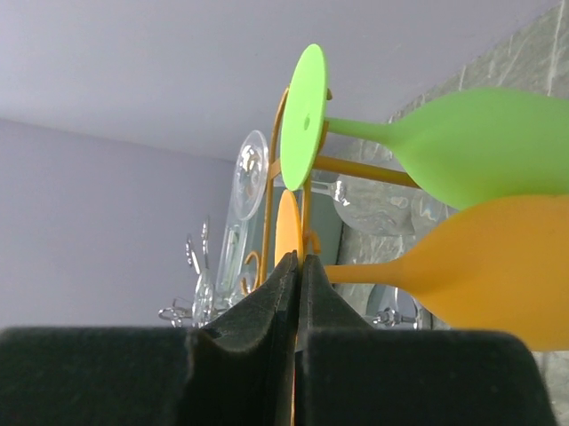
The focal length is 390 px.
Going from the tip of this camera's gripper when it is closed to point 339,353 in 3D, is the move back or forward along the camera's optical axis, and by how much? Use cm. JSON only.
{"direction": "back", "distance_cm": 11.8}

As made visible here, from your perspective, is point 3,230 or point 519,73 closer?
point 519,73

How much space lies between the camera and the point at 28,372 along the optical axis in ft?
0.11

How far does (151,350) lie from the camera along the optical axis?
0.108ft

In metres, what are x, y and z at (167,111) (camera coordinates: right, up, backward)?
(-0.242, 0.213, -0.826)

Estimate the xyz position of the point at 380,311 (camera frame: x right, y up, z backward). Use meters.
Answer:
(0.164, -0.167, -0.643)

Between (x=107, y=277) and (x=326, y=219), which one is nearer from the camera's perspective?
(x=326, y=219)

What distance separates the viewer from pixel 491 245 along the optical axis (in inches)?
6.24

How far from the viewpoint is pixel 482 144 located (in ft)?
0.67

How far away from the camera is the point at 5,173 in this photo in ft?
2.96

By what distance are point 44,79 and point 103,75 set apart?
120 mm

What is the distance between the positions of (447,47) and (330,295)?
0.56 m

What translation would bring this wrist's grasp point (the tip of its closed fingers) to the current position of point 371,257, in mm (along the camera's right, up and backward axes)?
(158, -67, -571)

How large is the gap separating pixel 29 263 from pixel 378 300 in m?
0.76

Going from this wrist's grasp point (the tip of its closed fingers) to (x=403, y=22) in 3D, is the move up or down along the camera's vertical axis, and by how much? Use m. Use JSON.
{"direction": "up", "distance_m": 0.273}

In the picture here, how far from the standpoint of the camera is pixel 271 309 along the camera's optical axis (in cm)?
8.9

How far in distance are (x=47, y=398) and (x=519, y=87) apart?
1.860ft

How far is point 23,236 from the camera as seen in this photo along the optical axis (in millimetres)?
892

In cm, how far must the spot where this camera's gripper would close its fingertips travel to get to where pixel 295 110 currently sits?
9.8

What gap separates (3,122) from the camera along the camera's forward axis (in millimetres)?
918

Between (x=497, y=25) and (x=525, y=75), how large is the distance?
0.08 meters

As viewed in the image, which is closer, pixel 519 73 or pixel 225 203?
pixel 519 73

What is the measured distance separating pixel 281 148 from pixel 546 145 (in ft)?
0.49

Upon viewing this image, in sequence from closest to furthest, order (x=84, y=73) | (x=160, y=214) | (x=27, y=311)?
(x=84, y=73), (x=27, y=311), (x=160, y=214)

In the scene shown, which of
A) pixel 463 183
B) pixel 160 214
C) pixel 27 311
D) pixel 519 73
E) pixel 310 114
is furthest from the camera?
pixel 160 214

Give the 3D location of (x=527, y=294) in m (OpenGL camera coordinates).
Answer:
(0.101, -0.034, -0.151)

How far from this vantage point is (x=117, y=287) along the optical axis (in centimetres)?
94.1
